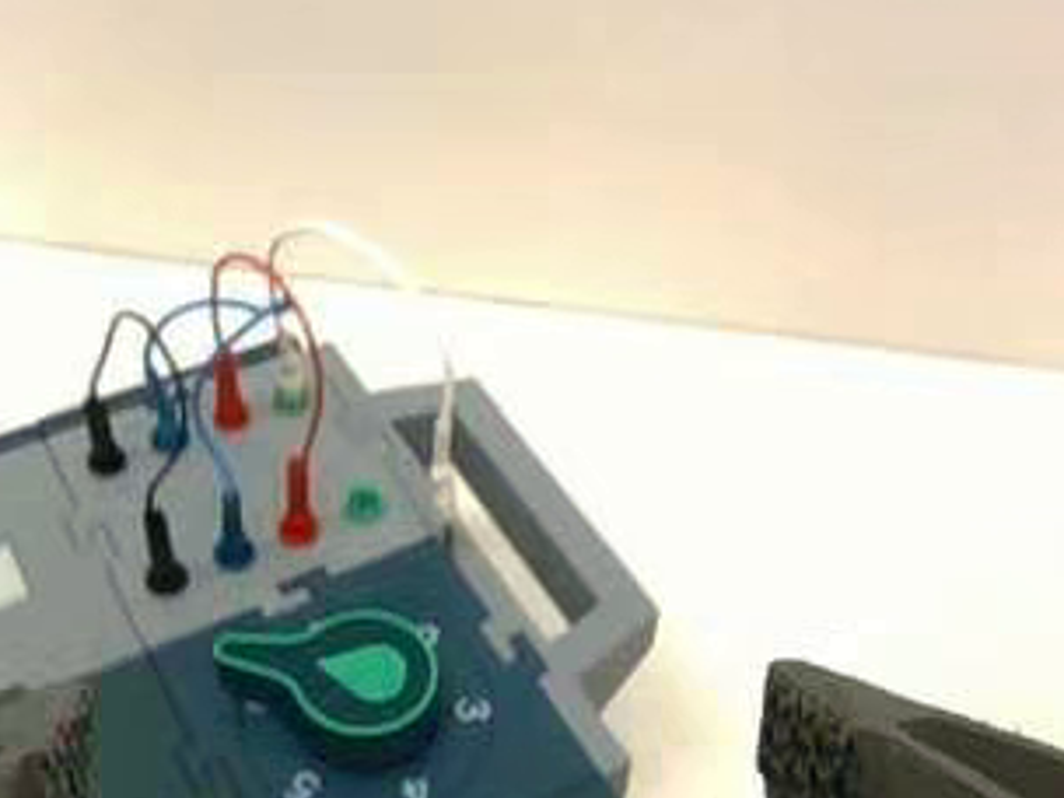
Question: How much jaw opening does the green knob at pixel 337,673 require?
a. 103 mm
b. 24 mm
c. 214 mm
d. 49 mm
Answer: d

